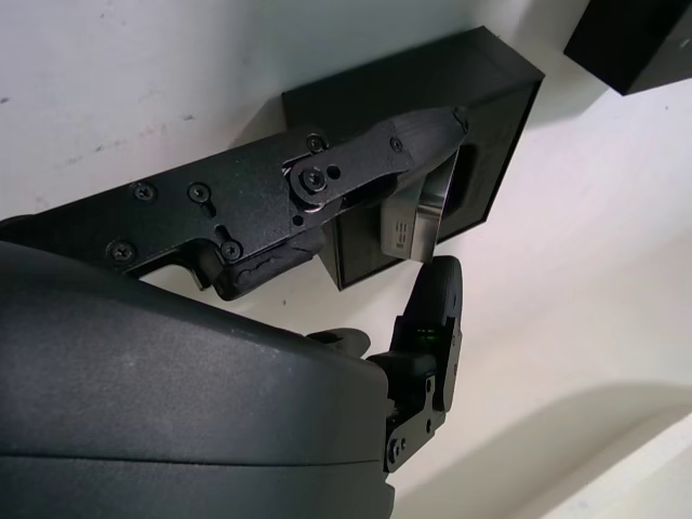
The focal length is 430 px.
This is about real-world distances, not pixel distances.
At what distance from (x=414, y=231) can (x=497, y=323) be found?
50.9 centimetres

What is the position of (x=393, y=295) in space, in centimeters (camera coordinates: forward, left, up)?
(33.7, -3.0, -2.8)

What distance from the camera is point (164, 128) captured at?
13.7cm

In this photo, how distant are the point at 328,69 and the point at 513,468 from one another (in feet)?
2.883

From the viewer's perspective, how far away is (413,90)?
0.143 meters

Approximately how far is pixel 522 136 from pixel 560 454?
799 millimetres

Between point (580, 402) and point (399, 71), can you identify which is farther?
point (580, 402)

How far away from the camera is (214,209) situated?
0.081 m

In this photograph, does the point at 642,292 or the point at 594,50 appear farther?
the point at 642,292

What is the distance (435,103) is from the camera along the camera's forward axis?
139 millimetres

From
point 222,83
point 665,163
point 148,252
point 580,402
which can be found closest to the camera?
point 148,252

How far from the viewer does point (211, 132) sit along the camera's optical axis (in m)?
0.147

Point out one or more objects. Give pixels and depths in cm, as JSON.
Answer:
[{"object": "box", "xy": [488, 97], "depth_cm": 14.2}]

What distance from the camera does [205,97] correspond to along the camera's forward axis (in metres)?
0.136

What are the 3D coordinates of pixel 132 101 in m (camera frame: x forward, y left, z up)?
(0.126, 0.066, 0.048)

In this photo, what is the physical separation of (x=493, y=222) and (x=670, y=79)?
0.477ft

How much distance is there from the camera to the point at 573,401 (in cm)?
86.5

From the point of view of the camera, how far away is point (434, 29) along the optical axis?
158 mm
